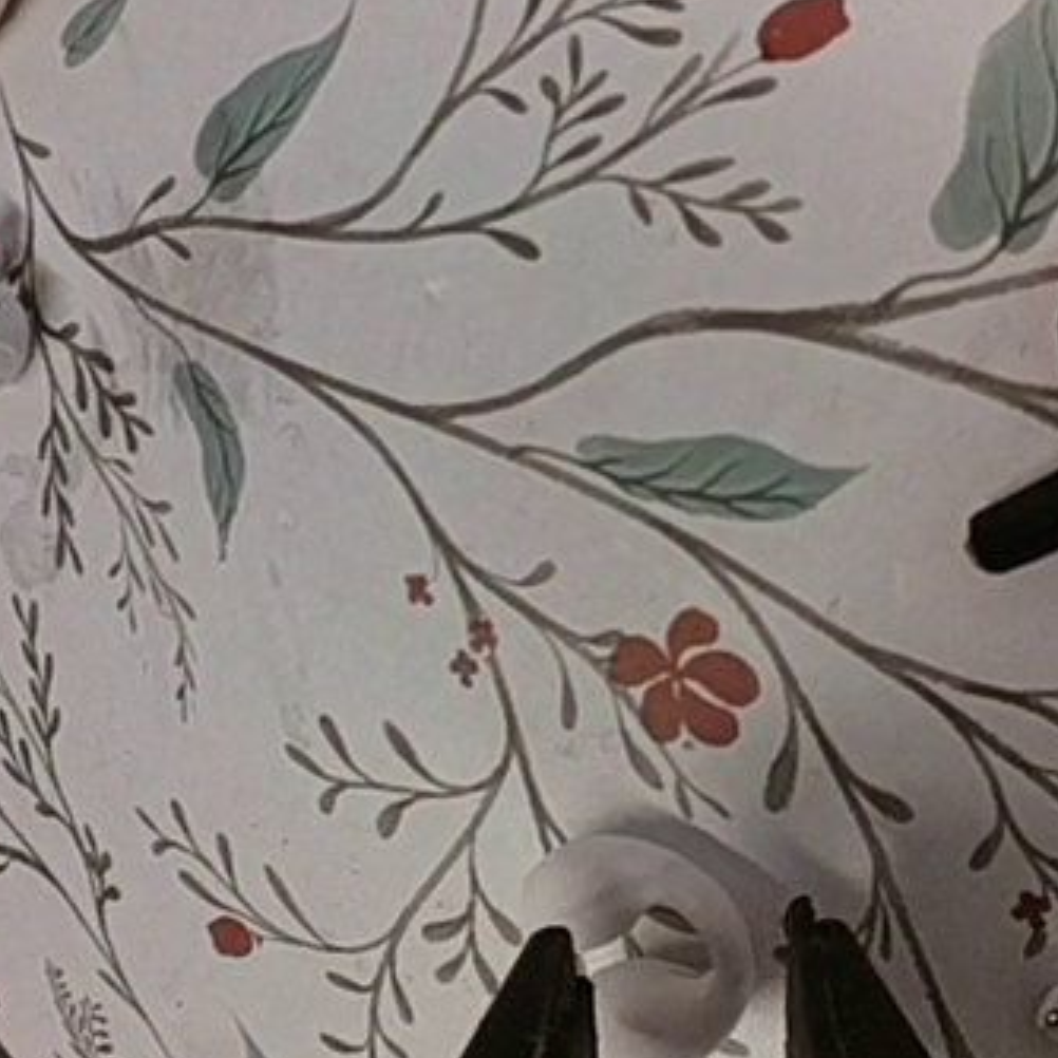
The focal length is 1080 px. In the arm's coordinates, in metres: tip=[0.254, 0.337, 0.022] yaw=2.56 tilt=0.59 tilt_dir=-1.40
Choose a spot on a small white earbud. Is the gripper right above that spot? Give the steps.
Small white earbud: pixel (663, 1008)
Where the gripper would land: (729, 920)
Error right in the image ≈ -0.006 m
Error up in the image ≈ -0.011 m
Image right, in the arm's axes = (cos(yaw), sin(yaw)) = (cos(2.56), sin(2.56)) = (-0.836, 0.549)
Image up, in the arm's axes = (-sin(yaw), cos(yaw)) = (-0.549, -0.836)
Move = error right · image right + error up · image up = -0.006 · (-0.836, 0.549) + (-0.011) · (-0.549, -0.836) = (0.011, 0.006) m
Goal = tip + move = (0.254, 0.337) + (0.011, 0.006) = (0.265, 0.343) m
Distance to move = √(0.011² + 0.006²) = 0.013 m
Lined up (within 0.02 m)? 0.013 < 0.02, so yes
